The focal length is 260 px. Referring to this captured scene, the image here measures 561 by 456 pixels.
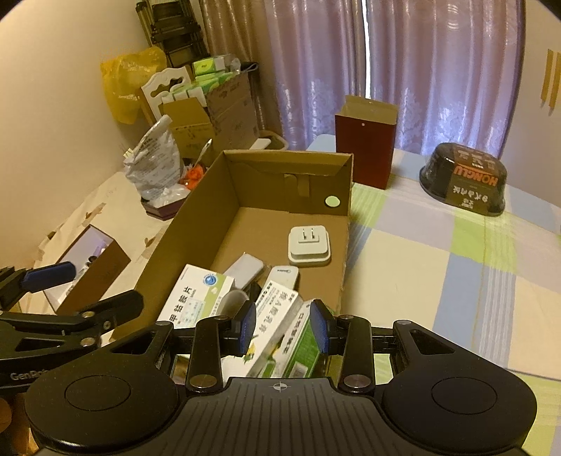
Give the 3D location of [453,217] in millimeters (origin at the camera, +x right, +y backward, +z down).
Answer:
(332, -420, -48)

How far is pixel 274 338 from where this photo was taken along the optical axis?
25.9cm

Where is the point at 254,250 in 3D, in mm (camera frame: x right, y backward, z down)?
(-42, -433, 12)

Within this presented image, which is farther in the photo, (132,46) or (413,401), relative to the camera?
(132,46)

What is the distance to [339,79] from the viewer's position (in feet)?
4.134

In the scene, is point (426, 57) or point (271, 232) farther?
point (426, 57)

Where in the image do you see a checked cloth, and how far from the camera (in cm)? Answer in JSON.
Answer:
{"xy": [455, 252], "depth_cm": 37.3}

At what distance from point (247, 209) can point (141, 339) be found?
430 mm

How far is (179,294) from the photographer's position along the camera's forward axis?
1.018 feet

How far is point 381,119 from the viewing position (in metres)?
0.401

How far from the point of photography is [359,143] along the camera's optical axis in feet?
1.437

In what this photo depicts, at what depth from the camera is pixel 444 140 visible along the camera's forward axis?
1191 millimetres

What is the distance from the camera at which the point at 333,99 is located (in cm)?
136.5

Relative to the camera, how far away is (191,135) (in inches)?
40.58

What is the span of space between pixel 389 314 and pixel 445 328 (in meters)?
0.089

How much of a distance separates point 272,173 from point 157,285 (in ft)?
0.811

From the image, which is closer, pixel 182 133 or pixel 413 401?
pixel 413 401

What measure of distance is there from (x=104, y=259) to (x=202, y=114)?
0.668 m
